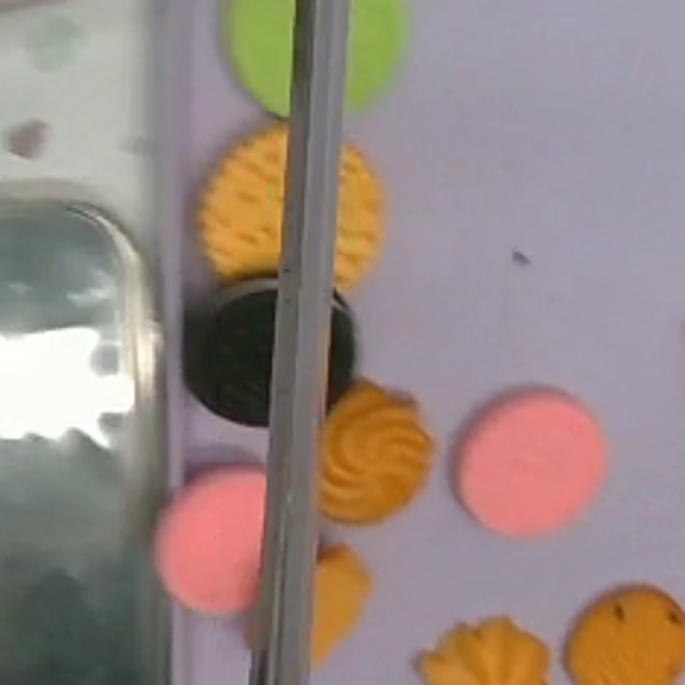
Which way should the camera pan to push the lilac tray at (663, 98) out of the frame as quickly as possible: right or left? Left
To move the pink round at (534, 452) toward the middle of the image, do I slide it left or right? Left
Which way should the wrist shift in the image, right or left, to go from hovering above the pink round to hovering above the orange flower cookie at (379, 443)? Left
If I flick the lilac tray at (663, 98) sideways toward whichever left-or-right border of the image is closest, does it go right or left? Right
